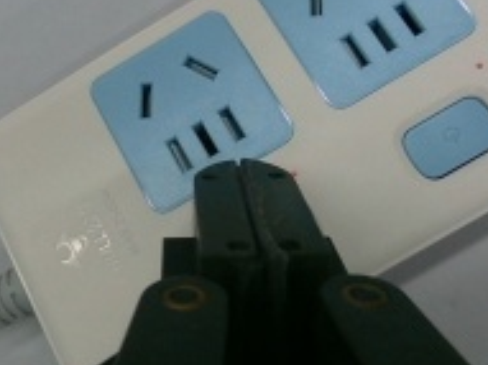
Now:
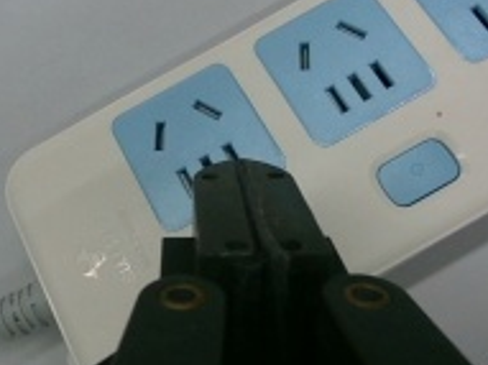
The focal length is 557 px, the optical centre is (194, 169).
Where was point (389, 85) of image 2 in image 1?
[418, 32]
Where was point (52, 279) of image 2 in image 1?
[29, 268]
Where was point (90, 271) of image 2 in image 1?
[70, 258]
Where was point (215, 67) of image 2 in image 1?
[210, 16]
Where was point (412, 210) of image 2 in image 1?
[444, 183]
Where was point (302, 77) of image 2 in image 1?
[313, 25]
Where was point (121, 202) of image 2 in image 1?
[104, 180]
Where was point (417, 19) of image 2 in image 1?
out of view
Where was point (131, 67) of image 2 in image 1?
[118, 16]
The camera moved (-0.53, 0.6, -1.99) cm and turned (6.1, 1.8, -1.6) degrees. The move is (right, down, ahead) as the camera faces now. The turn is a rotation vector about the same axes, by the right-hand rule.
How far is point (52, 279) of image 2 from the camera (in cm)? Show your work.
Match in image 1: (29, 268)
Lens distortion: small
Corrected for the turn = (29, 268) rotated by (-6.1, -1.8, 1.6) degrees = (2, 327)
Parallax in x = 2 - 52 = -50 px
Pixels from centre = 2 - 194 = -192 px
Depth = (focal length × move right - pixels from centre × move ahead) / parallax = (557 × (-0.53) - (-192) × (-1.99)) / (-50) = (-295.21 - 382.08) / (-50) = -677.29 / (-50) = 13.5 cm
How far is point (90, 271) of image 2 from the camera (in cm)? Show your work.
Match in image 1: (70, 258)
Lens distortion: small
Corrected for the turn = (70, 258) rotated by (-6.1, -1.8, 1.6) degrees = (45, 317)
Parallax in y = 317 - 271 = 46 px
Pixels from centre = 317 - 169 = 148 px
Depth = (focal length × move down - pixels from centre × move ahead) / parallax = (557 × 0.6 - 148 × (-1.99)) / 46 = (334.2 - (-294.52)) / 46 = 628.72 / 46 = 13.7 cm
